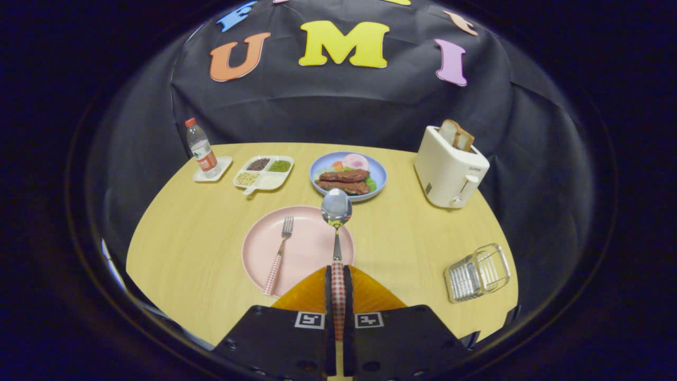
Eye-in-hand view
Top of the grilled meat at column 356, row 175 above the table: 46 millimetres.
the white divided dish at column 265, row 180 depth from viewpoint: 418 millimetres.
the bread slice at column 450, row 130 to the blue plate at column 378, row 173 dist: 255 millimetres.
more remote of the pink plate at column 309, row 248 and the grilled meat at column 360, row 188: The grilled meat.
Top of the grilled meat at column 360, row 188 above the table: 40 millimetres.
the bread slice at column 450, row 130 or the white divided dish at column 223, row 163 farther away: The white divided dish.
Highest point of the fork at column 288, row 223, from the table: 38 millimetres.
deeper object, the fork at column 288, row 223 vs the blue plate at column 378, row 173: The blue plate.
